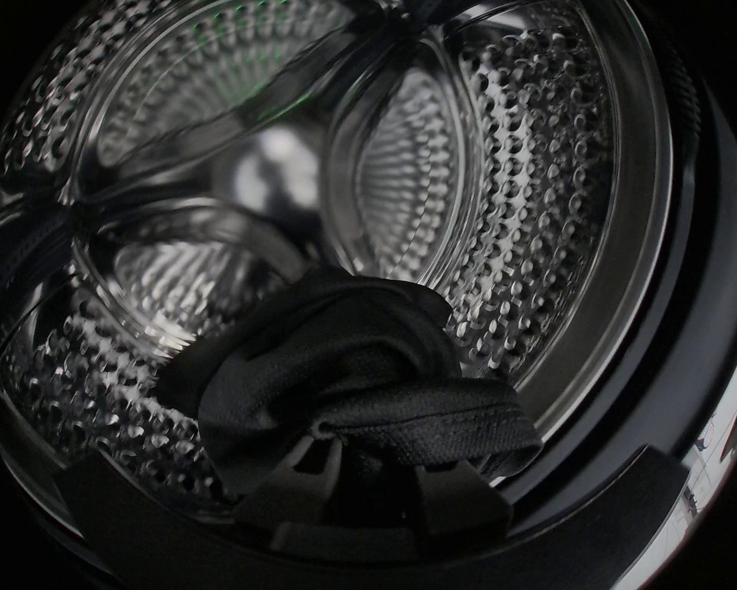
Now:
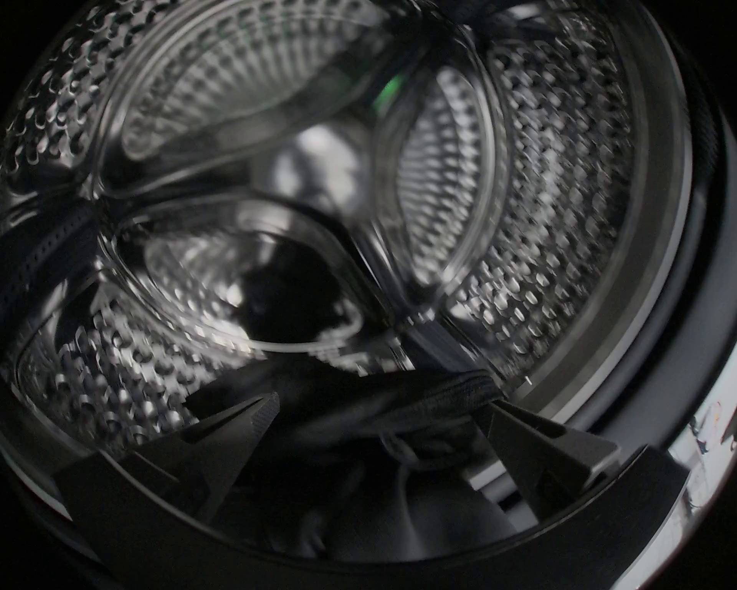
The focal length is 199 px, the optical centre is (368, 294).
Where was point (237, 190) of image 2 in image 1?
[199, 196]
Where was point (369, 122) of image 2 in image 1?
[327, 125]
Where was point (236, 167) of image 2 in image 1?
[198, 173]
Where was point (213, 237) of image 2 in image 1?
[177, 245]
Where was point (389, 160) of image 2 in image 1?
[347, 164]
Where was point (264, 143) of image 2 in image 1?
[223, 150]
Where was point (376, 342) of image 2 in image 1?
hidden
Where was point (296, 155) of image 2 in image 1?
[254, 162]
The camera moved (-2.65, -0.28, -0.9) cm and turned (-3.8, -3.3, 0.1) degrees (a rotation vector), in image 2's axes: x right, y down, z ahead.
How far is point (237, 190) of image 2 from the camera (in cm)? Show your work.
Match in image 1: (199, 196)
Lens distortion: too large to triangulate
Estimated depth ≈ 13.9 cm
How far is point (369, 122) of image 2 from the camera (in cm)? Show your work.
Match in image 1: (327, 125)
Lens distortion: too large to triangulate
Estimated depth ≈ 13.6 cm
